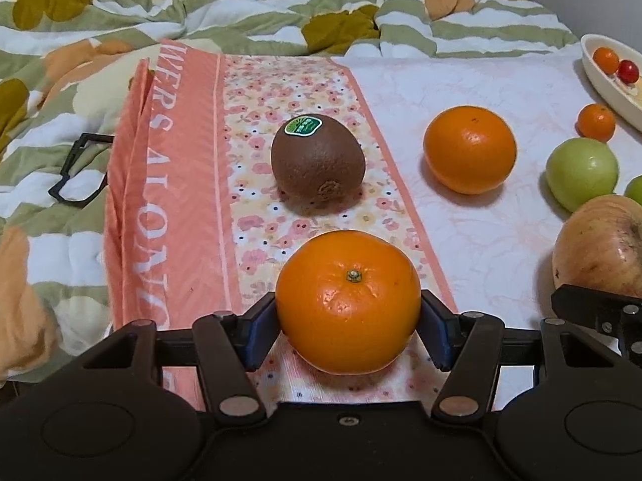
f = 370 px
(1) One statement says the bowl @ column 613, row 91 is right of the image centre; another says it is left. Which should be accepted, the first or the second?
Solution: the first
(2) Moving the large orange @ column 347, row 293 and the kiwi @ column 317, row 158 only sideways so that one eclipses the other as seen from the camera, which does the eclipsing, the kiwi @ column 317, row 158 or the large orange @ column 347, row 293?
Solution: the large orange
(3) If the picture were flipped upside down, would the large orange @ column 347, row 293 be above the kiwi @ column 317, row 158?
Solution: yes
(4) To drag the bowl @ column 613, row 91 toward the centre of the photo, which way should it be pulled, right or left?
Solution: left
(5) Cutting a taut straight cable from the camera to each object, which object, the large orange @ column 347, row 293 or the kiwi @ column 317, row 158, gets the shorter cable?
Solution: the large orange
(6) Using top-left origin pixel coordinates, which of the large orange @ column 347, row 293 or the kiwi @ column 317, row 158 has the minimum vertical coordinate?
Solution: the kiwi
